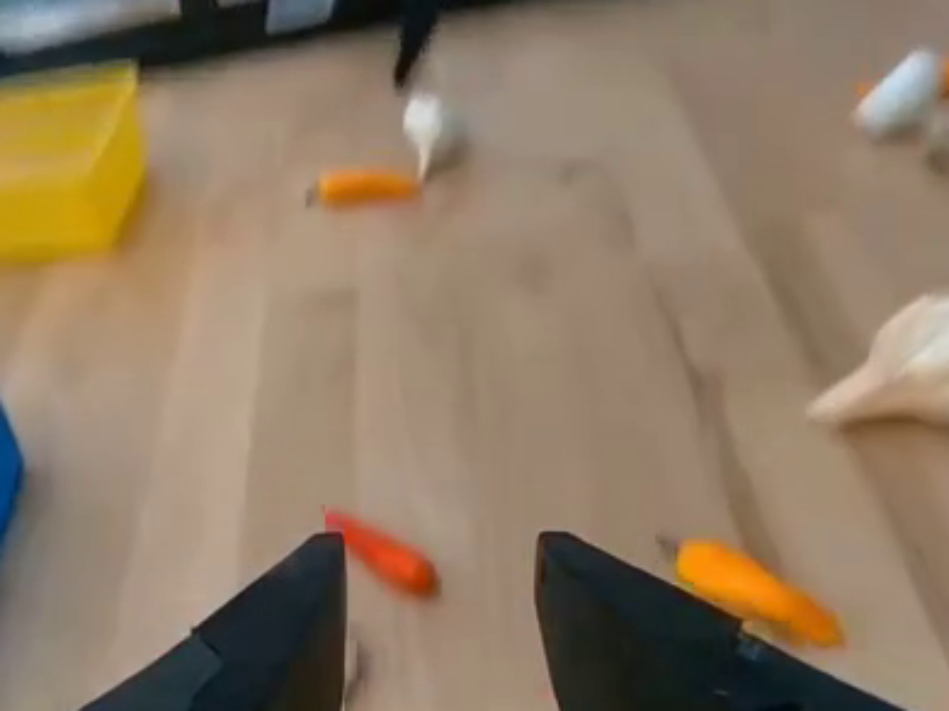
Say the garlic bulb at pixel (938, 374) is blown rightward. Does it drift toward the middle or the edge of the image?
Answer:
The edge
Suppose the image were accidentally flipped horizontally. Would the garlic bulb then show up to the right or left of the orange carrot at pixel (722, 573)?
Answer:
Left
